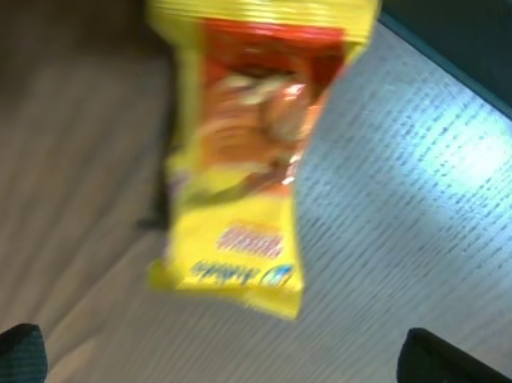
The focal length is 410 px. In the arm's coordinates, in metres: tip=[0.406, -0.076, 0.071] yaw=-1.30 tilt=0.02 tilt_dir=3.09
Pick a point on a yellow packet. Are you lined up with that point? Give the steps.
Yellow packet: pixel (264, 42)
Going straight down, the gripper lands at: (217, 230)
Gap right in the image ~ 0.013 m
Gap up in the image ~ 0.061 m
Image right, in the arm's axes = (cos(yaw), sin(yaw)) = (cos(-1.30), sin(-1.30)) = (0.267, -0.964)
Image up, in the arm's axes = (-sin(yaw), cos(yaw)) = (0.964, 0.267)
Move = gap right * image right + gap up * image up = 0.013 * (0.267, -0.964) + 0.061 * (0.964, 0.267) = (0.062, 0.004) m
New position = tip + move = (0.406, -0.076) + (0.062, 0.004) = (0.468, -0.072) m
Distance to move = sqrt(0.062**2 + 0.004**2) = 0.062 m
Lined up (within 0.02 m)? 0.062 >= 0.02, so no
